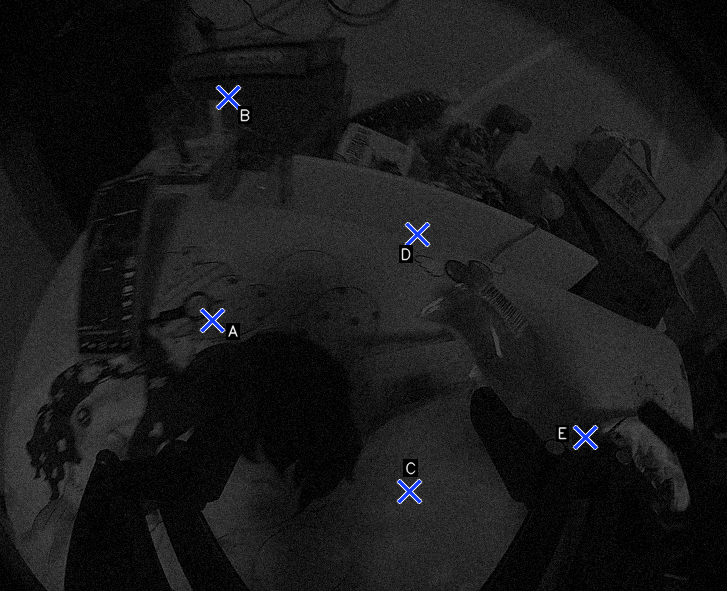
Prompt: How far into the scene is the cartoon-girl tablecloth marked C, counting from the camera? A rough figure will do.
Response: 0.16 meters.

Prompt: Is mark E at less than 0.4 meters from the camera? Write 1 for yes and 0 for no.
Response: 1

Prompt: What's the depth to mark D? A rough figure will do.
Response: 0.30 meters.

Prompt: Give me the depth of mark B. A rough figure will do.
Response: 0.27 meters.

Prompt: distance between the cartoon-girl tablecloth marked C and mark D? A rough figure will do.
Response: 0.25 meters.

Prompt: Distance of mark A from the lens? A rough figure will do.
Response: 0.19 meters.

